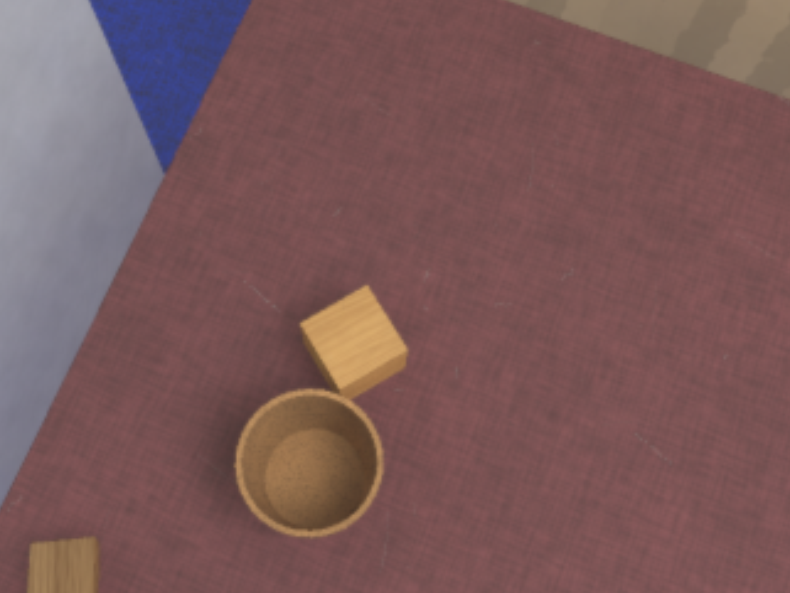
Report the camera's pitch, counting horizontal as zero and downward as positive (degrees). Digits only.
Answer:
73
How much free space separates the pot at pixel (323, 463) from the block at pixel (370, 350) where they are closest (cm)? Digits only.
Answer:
1.1
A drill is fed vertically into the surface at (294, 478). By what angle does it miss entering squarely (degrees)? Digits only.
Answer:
0
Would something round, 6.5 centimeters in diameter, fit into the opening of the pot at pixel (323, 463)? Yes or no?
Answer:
Yes
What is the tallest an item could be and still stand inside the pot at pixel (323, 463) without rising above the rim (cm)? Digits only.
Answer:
8.7
